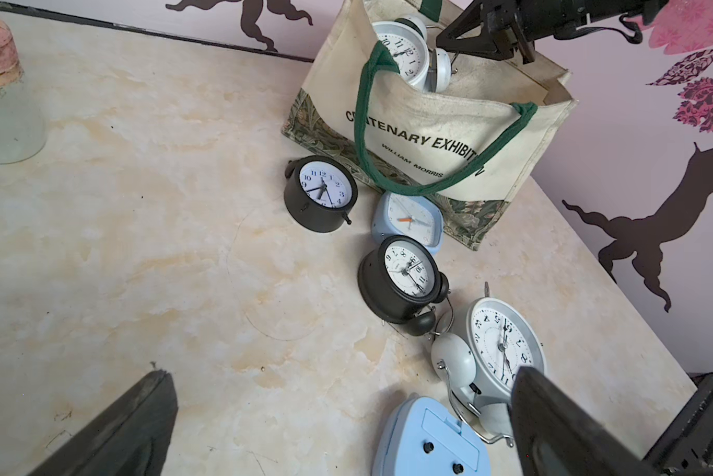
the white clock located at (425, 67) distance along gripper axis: 37 cm
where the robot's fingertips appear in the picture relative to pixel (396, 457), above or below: above
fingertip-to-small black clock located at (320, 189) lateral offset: left by 2 cm
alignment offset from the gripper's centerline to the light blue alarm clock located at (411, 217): right by 10 cm and down by 15 cm
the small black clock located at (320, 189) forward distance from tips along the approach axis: 33 cm
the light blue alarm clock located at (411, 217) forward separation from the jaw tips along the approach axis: 35 cm
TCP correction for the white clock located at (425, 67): right by 10 cm and up by 3 cm
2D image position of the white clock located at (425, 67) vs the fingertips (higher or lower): higher
